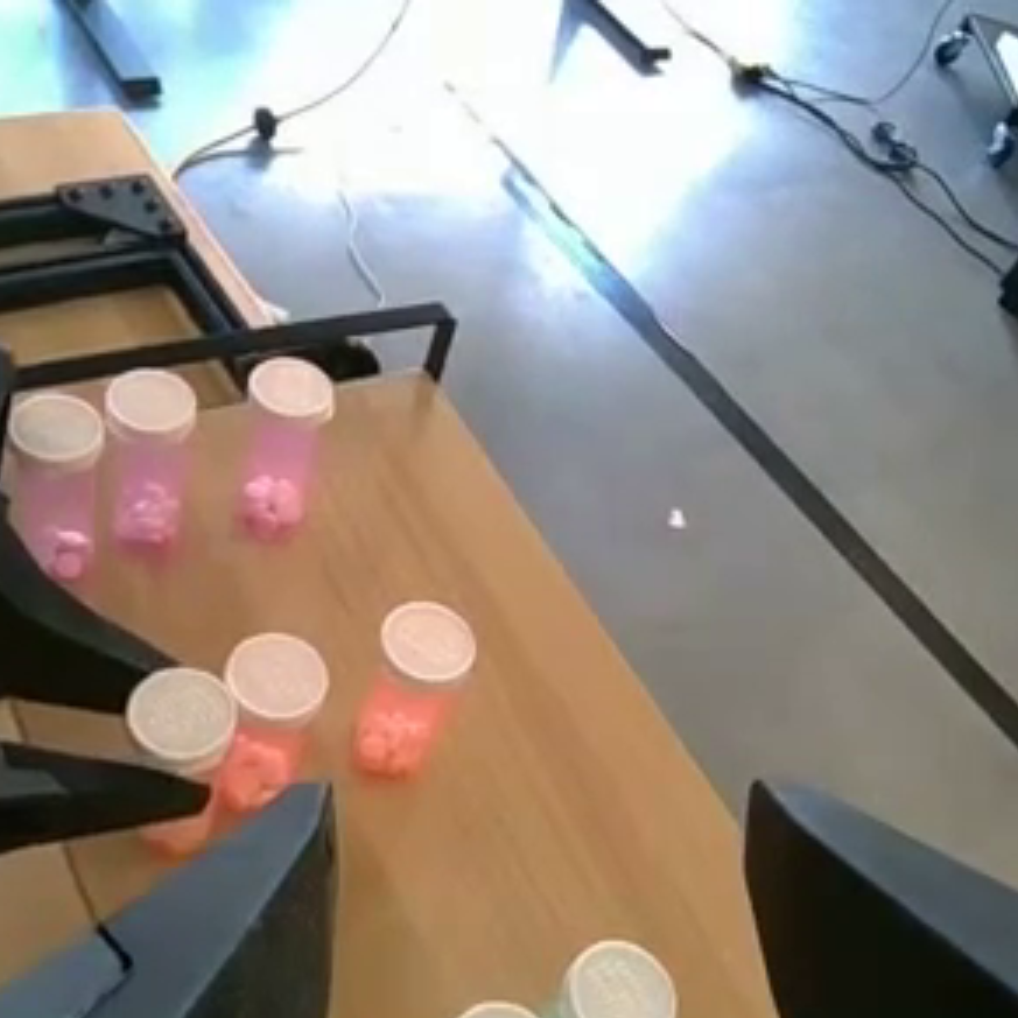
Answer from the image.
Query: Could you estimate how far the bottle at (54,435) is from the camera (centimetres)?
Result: 31.9 cm
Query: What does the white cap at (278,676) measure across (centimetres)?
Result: 2.6 cm
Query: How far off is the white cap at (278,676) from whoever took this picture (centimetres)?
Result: 29.3 cm
